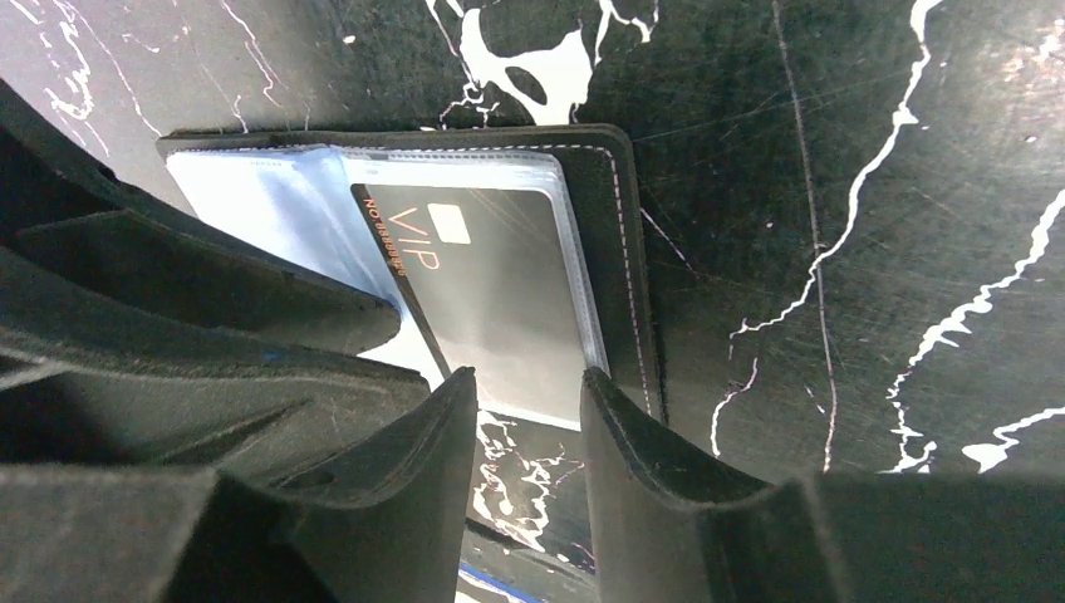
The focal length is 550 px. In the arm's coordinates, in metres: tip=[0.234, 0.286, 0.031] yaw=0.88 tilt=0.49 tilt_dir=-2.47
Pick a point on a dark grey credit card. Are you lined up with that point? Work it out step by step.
Dark grey credit card: at (495, 283)
Spot straight below the gripper: (520, 349)
Gap right in the picture ≈ -0.007 m
Gap up in the picture ≈ 0.024 m
Picture right, in the arm's axes = (cos(yaw), sin(yaw)) = (cos(0.88), sin(0.88)) = (0.637, 0.771)
Picture up, in the arm's axes = (-sin(yaw), cos(yaw)) = (-0.771, 0.637)
Move = gap right × picture right + gap up × picture up = -0.007 × (0.637, 0.771) + 0.024 × (-0.771, 0.637) = (-0.023, 0.010) m
Target = tip + move = (0.234, 0.286) + (-0.023, 0.010) = (0.211, 0.296) m
Distance to move = √((-0.023)² + 0.010²) = 0.025 m
Lined up (within 0.02 m)? 0.025 ≥ 0.02, so no
